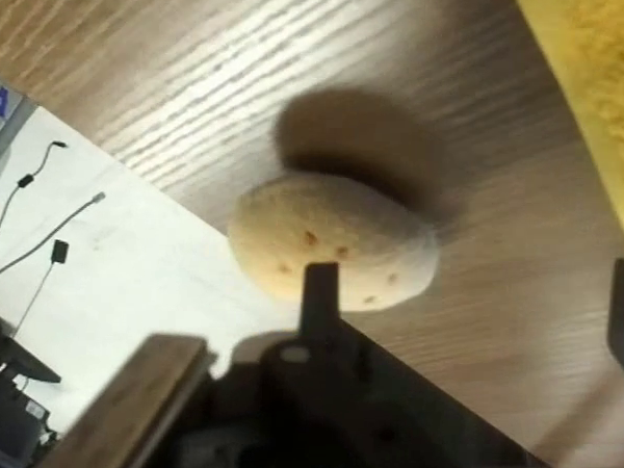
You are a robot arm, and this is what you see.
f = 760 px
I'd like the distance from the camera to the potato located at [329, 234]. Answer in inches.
7.9 in.
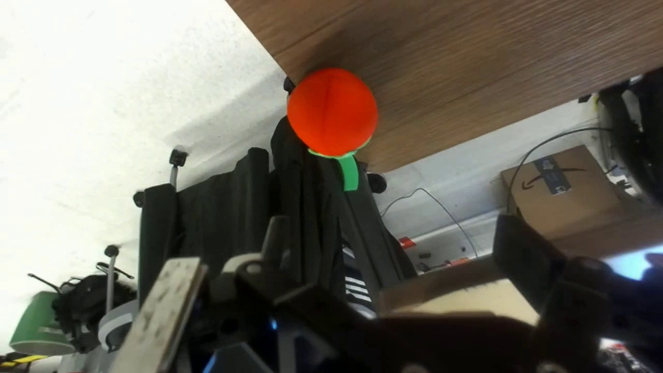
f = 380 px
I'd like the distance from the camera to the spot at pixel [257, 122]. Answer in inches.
49.8 in.
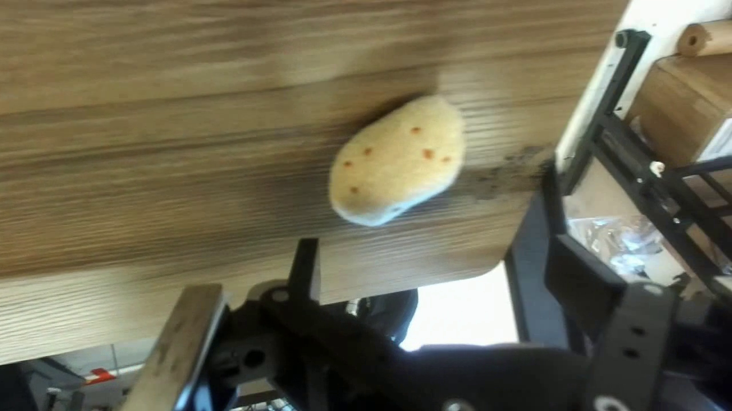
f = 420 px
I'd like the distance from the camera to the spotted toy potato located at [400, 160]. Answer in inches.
6.2 in.
